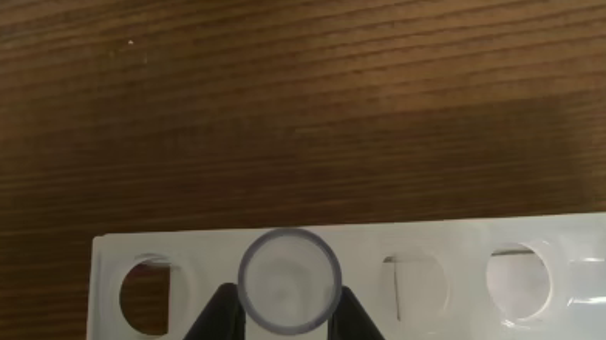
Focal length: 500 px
(1) How much distance separates the camera from the rack at (452, 289)?
Solution: About 12.1 cm from the camera.
(2) Guess how far pixel (81, 138) is from the lens.
Solution: The depth is 22.2 cm.
(3) Tell me the distance from the viewpoint to pixel (438, 33).
Solution: It's roughly 23.9 cm from the lens.
